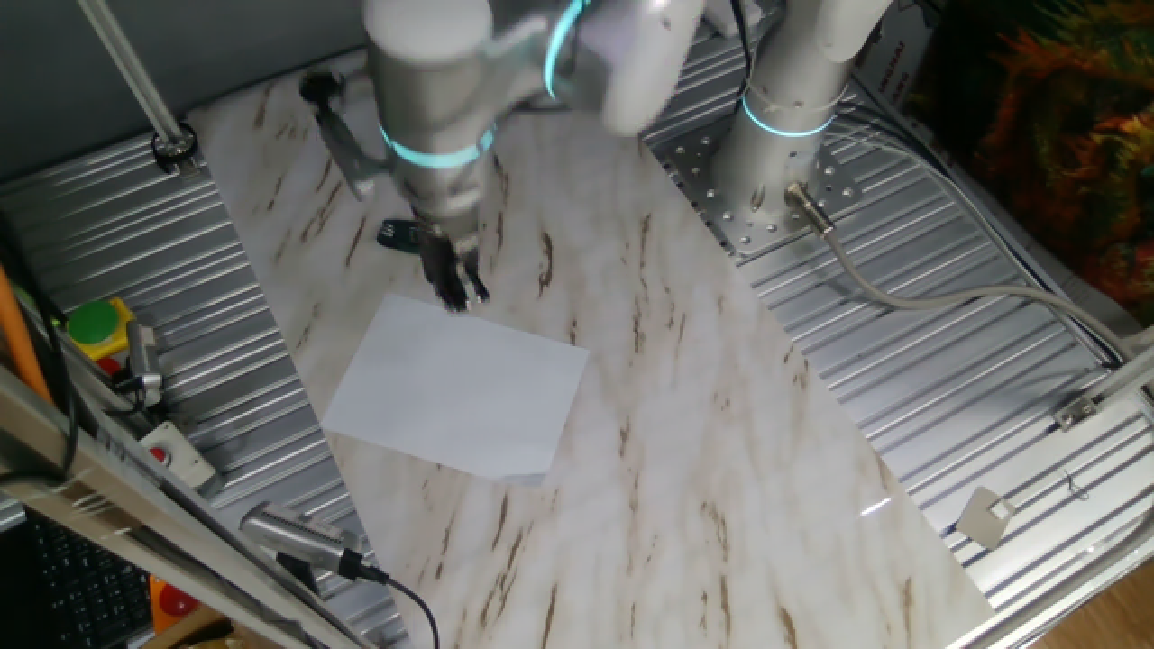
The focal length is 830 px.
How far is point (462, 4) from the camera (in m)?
0.588
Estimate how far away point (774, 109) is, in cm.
105.6
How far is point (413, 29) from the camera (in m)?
0.590
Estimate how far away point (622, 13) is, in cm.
65.1
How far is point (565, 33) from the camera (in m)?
0.668
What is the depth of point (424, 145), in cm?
69.4
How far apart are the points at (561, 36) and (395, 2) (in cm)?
14.6
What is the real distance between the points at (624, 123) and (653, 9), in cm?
9.1
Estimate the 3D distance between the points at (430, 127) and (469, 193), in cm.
10.3
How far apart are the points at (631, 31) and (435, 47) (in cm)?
15.6
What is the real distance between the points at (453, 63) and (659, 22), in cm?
16.3
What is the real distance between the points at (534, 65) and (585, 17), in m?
0.056
